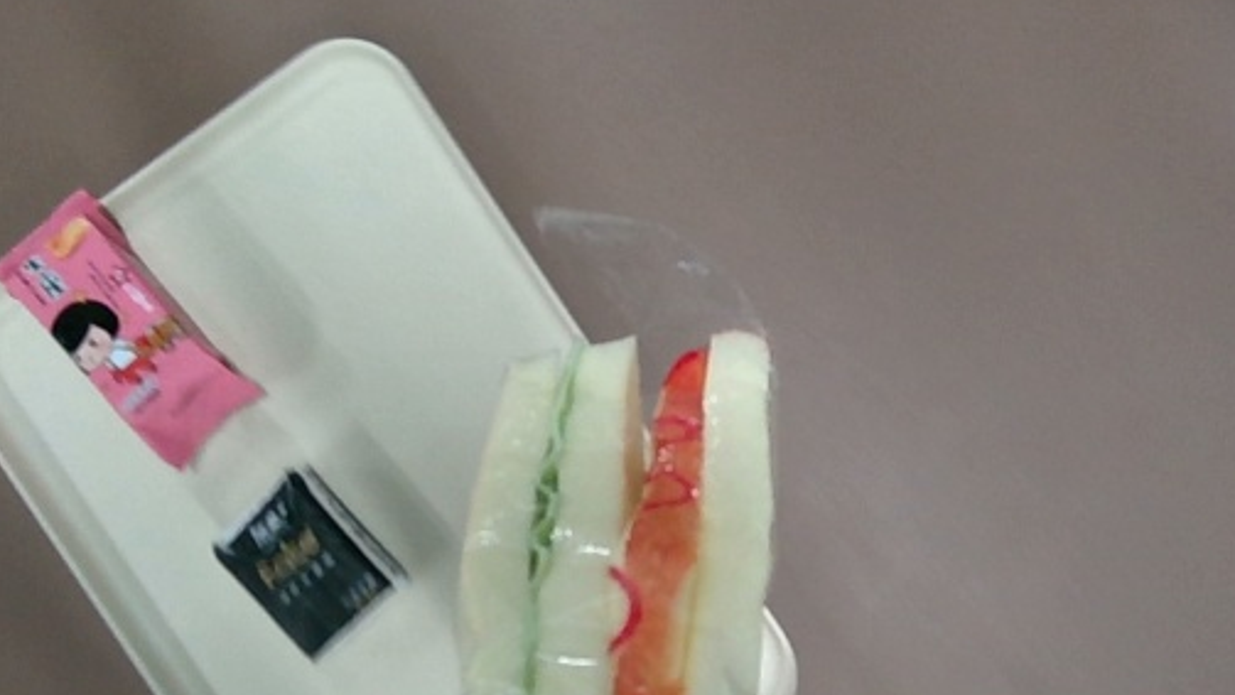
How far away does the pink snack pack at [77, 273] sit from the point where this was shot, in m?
0.415
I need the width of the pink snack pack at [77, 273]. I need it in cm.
4.9
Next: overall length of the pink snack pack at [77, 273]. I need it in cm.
11.5
